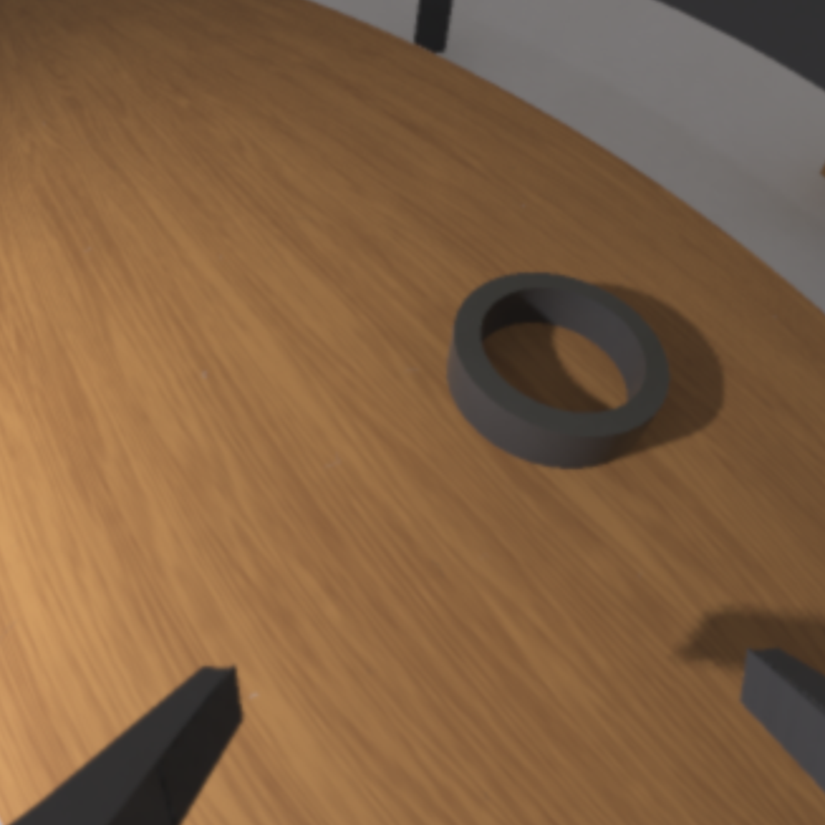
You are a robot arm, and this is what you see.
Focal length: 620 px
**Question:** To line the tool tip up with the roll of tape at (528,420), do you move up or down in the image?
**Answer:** Up

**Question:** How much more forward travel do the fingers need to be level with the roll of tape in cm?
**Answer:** 12.9cm

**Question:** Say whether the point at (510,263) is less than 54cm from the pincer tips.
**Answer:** Yes

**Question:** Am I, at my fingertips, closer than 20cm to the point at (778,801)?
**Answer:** Yes

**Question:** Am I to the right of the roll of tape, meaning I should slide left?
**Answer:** No

